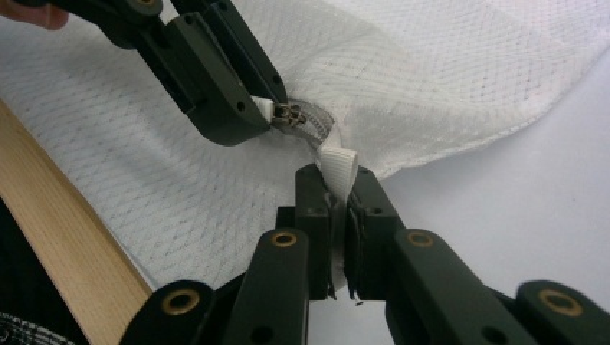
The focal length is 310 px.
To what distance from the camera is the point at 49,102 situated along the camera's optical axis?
0.17 meters

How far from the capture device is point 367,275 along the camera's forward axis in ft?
0.25

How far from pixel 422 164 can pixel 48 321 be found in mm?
224

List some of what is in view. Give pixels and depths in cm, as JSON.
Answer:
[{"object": "slider", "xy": [291, 114], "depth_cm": 12.2}]

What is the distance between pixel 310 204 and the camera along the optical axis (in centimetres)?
8.2

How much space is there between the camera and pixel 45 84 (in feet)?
0.57

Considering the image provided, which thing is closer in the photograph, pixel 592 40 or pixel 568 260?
pixel 568 260

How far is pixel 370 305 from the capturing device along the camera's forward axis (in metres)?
0.14

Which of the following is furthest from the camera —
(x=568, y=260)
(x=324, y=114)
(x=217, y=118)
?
(x=568, y=260)

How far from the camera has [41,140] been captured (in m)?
0.16

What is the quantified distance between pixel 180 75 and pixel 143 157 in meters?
0.07

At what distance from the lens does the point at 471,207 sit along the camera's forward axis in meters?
0.17

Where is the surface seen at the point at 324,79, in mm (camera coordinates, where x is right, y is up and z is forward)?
(9, 44, 148)

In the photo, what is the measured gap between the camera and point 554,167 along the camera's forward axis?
0.18m

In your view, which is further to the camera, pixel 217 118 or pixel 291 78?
pixel 291 78

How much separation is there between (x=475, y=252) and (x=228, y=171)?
0.436 ft

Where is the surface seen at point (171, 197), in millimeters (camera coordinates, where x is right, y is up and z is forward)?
(-66, -13, 156)

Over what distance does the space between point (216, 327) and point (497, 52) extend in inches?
9.76
